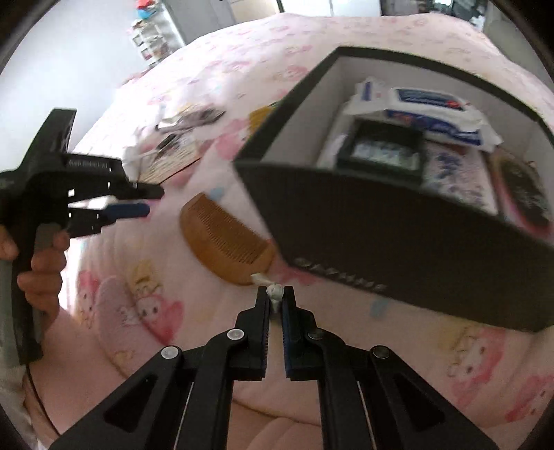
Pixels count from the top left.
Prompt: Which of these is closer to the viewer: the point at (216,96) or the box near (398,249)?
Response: the box near (398,249)

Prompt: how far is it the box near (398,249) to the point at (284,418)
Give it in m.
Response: 0.152 metres

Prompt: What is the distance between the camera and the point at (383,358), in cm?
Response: 6.1 centimetres

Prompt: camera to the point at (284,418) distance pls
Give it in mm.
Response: 124 millimetres

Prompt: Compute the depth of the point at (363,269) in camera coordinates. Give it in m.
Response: 0.116 metres

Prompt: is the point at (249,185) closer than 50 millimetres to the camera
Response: no

